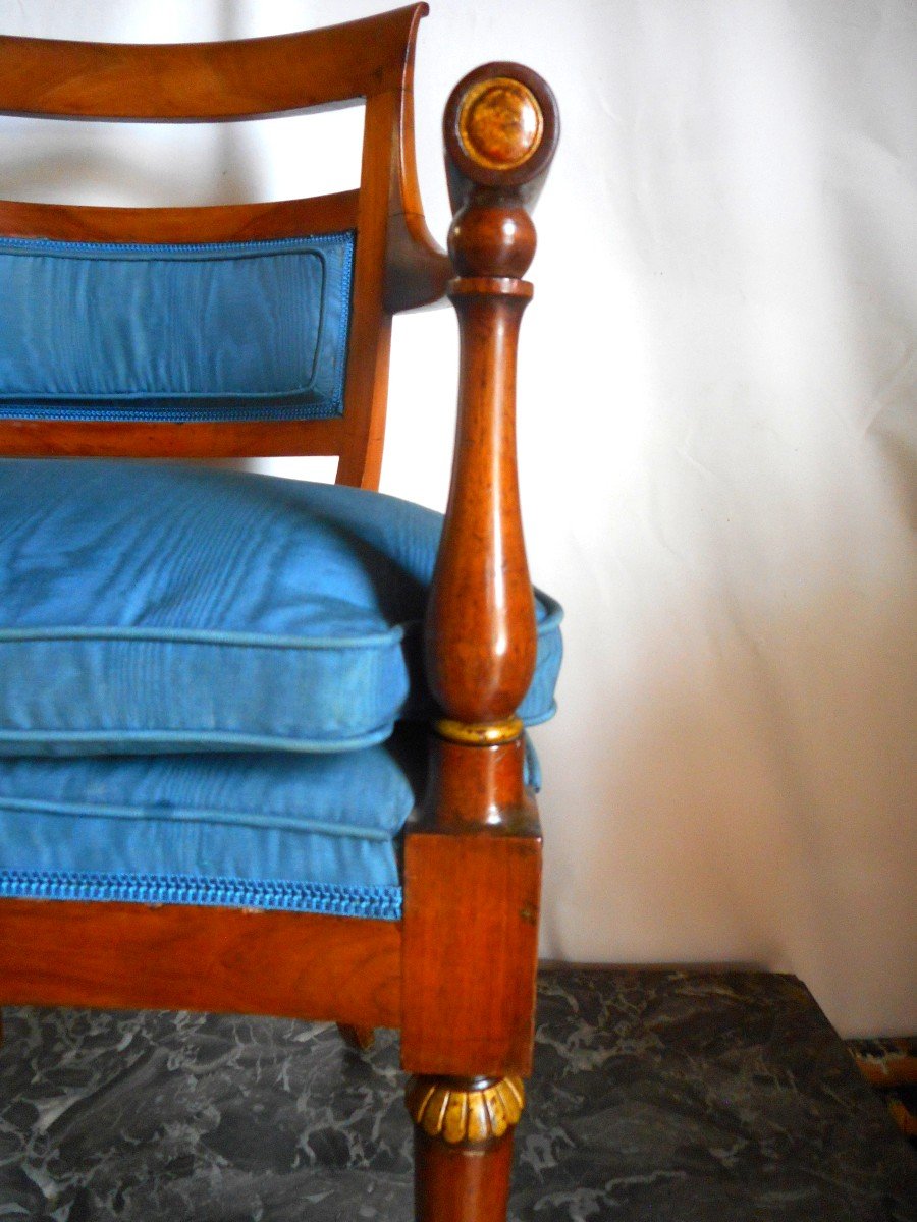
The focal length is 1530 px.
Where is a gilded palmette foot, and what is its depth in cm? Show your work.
Location: (465, 1107)
Endpoints: (408, 1107), (522, 1107)
Size in pixels = 522 − 408 = 114 px
Real size ≈ 4.6 cm
Depth = focal length × real size ÷ size in pixels = 1530 × 4.6 ÷ 114 = 61.7 cm
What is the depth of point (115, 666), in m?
0.577
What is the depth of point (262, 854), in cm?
59.8
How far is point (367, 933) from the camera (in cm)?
60.3
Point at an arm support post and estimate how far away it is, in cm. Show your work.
Location: (482, 621)
Endpoints: (467, 1075), (496, 63)
Size in pixels = √((496 − 467)² + (1075 − 63)²) = 1012 px
Real size ≈ 38.2 cm
Depth = focal length × real size ÷ size in pixels = 1530 × 38.2 ÷ 1012 = 57.8 cm
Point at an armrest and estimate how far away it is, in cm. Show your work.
Location: (484, 426)
Endpoints: (475, 743), (499, 63)
Size in pixels = √((499 − 475)² + (743 − 63)²) = 680 px
Real size ≈ 25.3 cm
Depth = focal length × real size ÷ size in pixels = 1530 × 25.3 ÷ 680 = 56.9 cm
